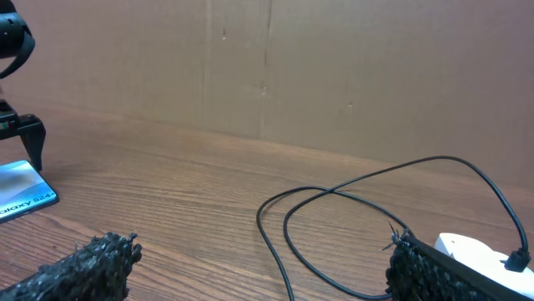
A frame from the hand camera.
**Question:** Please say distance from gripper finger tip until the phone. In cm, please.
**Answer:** 44.9

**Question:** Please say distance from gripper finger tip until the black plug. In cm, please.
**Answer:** 31.1

